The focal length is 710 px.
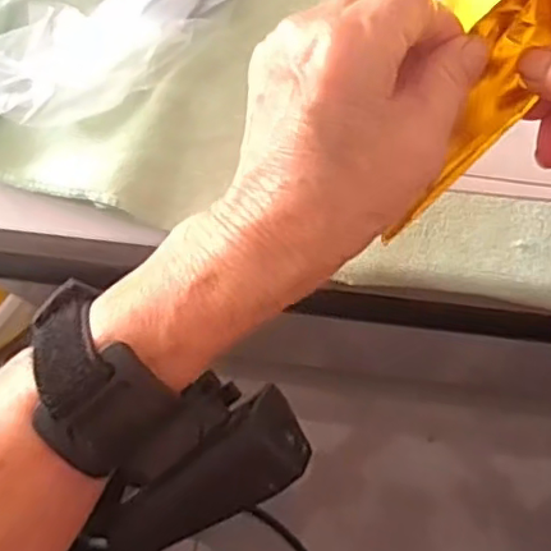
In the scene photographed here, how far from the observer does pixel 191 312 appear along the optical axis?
9.11 inches

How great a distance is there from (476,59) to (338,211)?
0.272 feet

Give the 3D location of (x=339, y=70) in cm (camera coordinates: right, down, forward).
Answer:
(1.9, -6.1, 20.6)

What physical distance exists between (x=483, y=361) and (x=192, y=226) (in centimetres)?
108.1

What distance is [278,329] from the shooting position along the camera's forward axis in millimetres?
1353

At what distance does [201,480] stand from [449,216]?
0.154 metres

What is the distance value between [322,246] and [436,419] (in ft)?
3.691

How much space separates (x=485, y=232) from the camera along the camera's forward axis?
0.321 m

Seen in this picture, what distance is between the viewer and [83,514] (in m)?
0.264

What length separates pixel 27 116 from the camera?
0.342 meters

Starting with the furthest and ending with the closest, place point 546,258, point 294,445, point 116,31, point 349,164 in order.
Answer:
point 116,31, point 546,258, point 294,445, point 349,164

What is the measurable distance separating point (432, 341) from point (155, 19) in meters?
1.035

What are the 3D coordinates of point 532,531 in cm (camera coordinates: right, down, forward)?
(40.3, 38.7, 117.9)

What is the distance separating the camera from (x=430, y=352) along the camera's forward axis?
129.3 cm

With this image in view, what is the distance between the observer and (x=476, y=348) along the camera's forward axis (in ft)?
4.104

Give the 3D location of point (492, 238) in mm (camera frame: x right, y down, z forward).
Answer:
(99, -17, 321)

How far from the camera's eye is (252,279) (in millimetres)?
231

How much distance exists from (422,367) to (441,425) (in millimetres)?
98

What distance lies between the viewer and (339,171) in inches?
8.59

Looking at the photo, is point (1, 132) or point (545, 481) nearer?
point (1, 132)

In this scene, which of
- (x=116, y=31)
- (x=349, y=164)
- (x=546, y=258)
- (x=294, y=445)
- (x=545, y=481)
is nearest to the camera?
(x=349, y=164)

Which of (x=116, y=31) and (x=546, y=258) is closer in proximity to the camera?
(x=546, y=258)
